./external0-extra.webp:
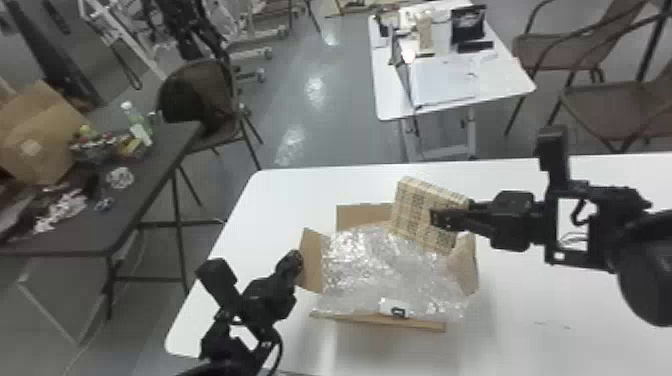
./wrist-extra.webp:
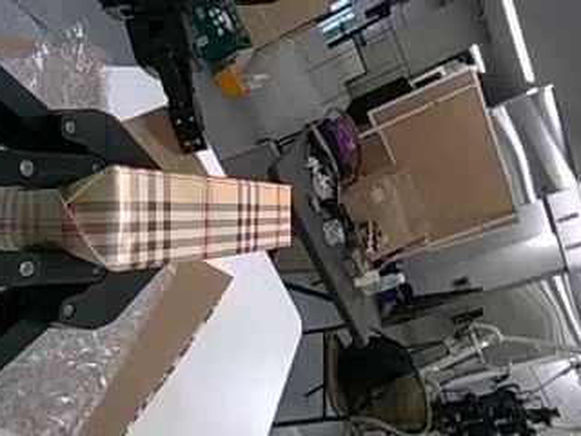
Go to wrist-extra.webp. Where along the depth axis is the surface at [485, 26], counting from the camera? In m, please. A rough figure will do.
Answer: 5.5 m.
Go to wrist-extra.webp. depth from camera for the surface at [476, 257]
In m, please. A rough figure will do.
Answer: 5.2 m.
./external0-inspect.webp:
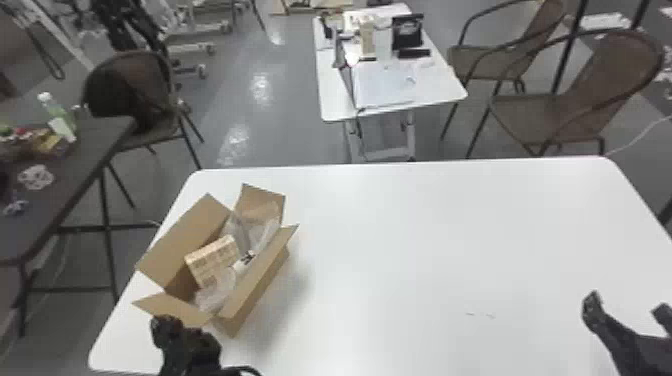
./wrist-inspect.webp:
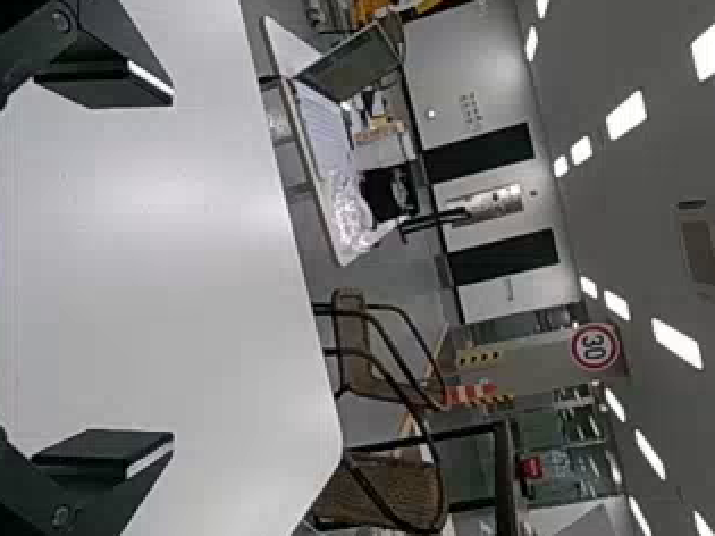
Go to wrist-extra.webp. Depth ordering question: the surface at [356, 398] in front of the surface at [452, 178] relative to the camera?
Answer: Yep.
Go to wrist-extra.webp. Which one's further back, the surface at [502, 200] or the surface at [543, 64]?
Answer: The surface at [543, 64].
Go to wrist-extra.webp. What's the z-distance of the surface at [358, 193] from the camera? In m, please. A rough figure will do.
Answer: 1.8 m.
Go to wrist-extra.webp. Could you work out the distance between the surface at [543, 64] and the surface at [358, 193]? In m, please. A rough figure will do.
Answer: 3.6 m.
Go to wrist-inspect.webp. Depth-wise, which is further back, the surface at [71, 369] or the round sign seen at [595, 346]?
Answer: The round sign seen at [595, 346].
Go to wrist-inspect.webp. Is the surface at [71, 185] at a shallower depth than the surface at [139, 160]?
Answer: Yep.
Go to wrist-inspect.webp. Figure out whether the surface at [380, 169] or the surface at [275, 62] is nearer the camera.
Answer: The surface at [275, 62].
